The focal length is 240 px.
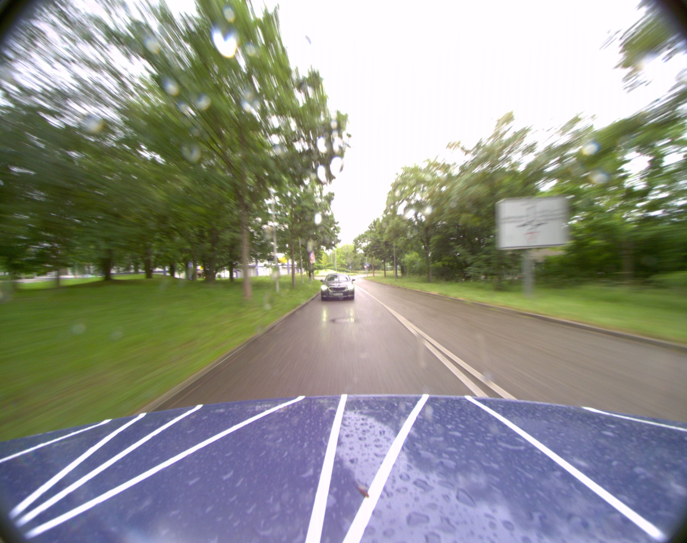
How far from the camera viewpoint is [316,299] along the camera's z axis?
14903 mm

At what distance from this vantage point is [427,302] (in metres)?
11.8

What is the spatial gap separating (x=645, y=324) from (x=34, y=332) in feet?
43.7

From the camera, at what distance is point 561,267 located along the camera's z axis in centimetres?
1986

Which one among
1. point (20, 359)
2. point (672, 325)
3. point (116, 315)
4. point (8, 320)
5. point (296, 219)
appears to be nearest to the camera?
point (20, 359)

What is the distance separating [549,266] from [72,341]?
28.3 metres

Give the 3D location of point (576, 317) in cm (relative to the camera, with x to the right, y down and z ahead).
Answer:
(607, 114, 633)

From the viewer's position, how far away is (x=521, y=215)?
9.72 metres

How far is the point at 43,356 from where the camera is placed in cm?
405

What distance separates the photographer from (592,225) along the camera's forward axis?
43.1ft

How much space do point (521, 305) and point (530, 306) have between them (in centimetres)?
33

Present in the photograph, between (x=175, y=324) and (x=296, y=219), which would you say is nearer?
(x=175, y=324)

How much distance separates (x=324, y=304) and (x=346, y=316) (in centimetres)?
391

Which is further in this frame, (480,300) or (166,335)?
(480,300)

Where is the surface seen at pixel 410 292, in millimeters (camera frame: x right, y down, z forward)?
(4628, 1298, 16947)

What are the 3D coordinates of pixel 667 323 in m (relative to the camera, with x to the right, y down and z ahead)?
(7.51, 1.14, 5.62)

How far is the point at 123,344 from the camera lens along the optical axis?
200 inches

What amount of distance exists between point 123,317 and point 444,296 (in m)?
13.6

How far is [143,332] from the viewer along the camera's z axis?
5.81m

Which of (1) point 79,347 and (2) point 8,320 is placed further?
(2) point 8,320

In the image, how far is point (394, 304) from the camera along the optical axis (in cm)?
1148

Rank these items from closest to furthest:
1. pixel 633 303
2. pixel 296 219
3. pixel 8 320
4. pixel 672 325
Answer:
pixel 672 325
pixel 8 320
pixel 633 303
pixel 296 219

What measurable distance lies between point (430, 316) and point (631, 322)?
452 cm
